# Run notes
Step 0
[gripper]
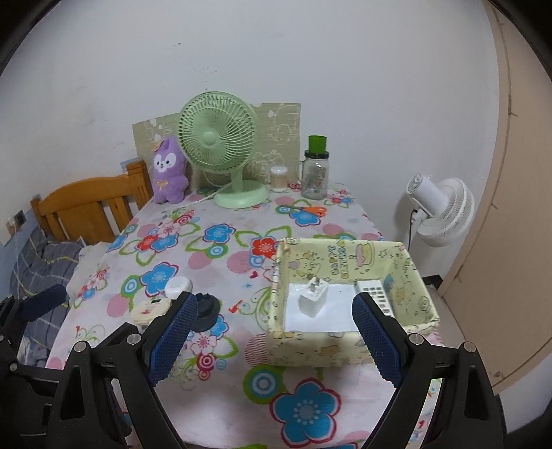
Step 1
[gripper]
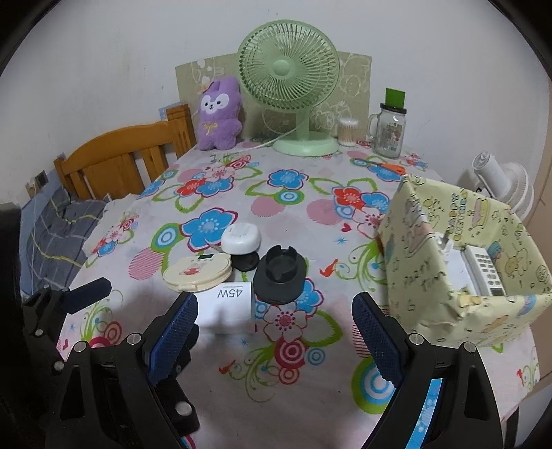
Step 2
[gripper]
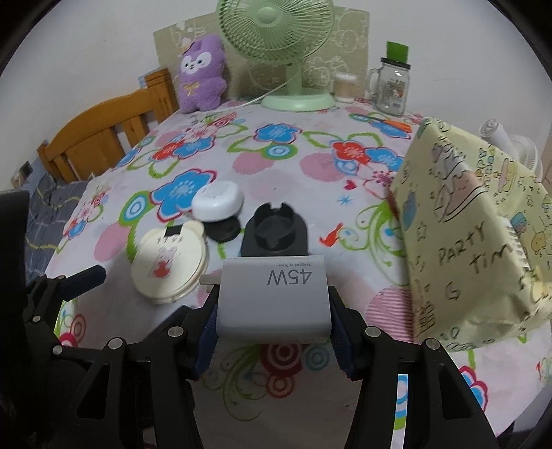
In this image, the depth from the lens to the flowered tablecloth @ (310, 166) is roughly 243mm.
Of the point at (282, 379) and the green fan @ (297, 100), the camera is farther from the green fan @ (297, 100).
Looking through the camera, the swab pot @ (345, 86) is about 401mm away.
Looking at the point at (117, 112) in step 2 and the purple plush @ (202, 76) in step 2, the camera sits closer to the purple plush @ (202, 76) in step 2.
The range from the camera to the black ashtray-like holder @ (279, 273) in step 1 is 216mm.
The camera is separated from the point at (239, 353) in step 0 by 257mm.
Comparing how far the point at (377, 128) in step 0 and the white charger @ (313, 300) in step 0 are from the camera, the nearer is the white charger @ (313, 300) in step 0.
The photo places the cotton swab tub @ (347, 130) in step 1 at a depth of 501mm.
